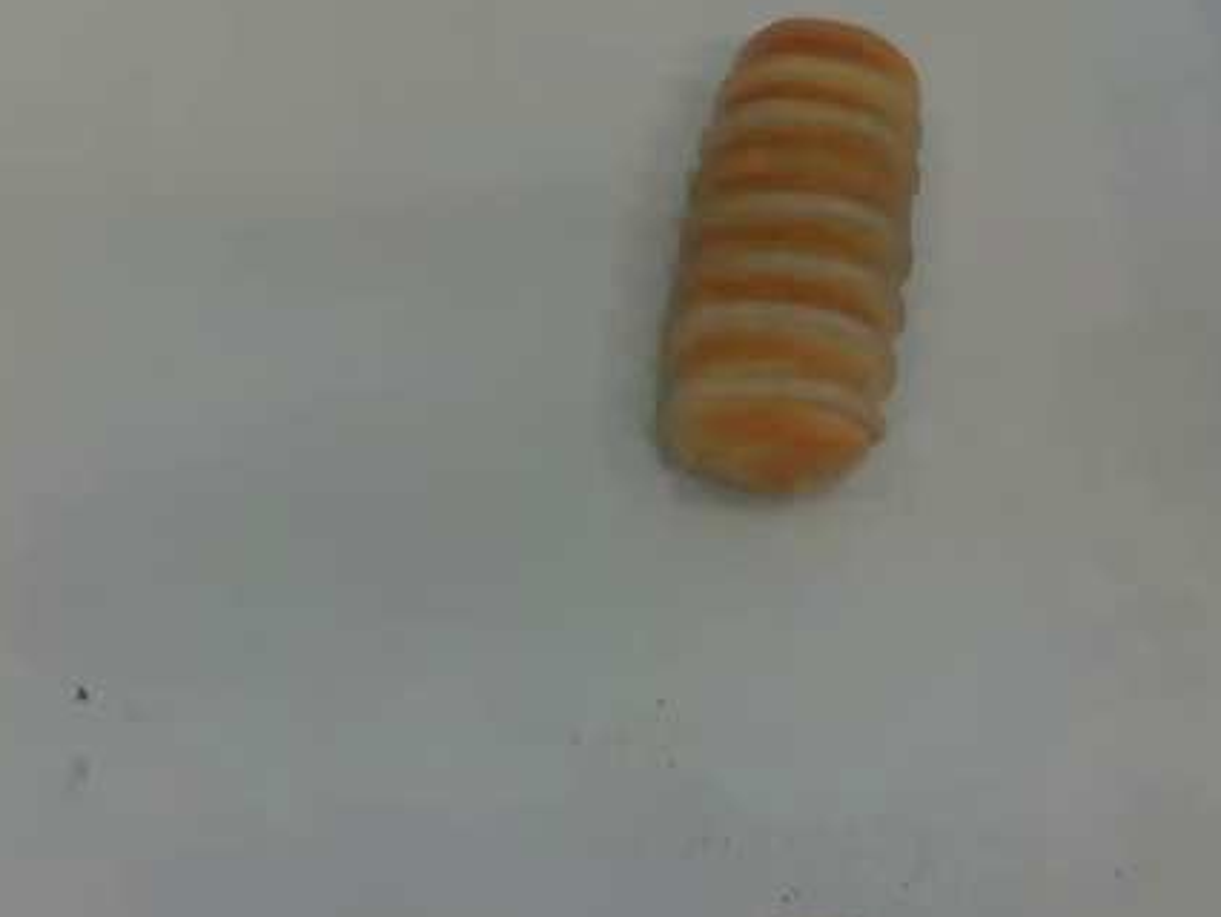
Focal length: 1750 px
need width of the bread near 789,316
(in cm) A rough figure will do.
Approximately 6 cm.
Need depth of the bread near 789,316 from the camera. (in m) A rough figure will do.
Approximately 0.47 m.
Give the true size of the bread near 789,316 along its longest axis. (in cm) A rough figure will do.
Approximately 14 cm.
